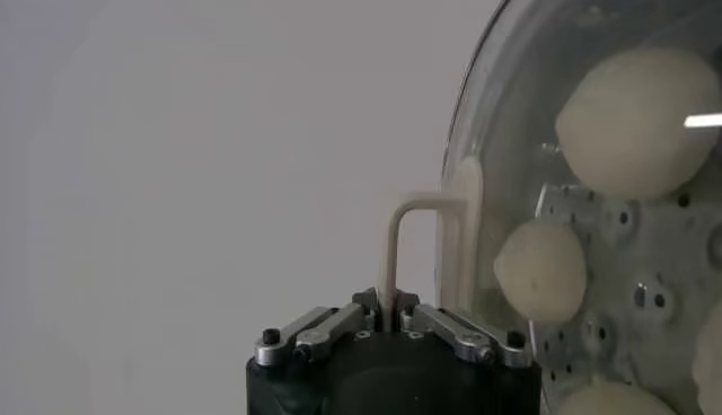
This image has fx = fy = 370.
<question>Work out how far the spot at (x=72, y=385) is from the camera's viewpoint. In cm, please.</question>
<answer>52.8 cm</answer>
<question>Depth of the spot at (x=139, y=276) from the viewer? In cm, please.</question>
<answer>50.2 cm</answer>
<question>So how far is the spot at (x=139, y=276) from the spot at (x=208, y=182)? In cm, please.</question>
<answer>16.4 cm</answer>
<question>What is the distance between the camera and the spot at (x=23, y=211)? In cm, please.</question>
<answer>48.3 cm</answer>
<question>Can you tell how far the spot at (x=348, y=56) is from the camera? In cm, please.</question>
<answer>46.6 cm</answer>
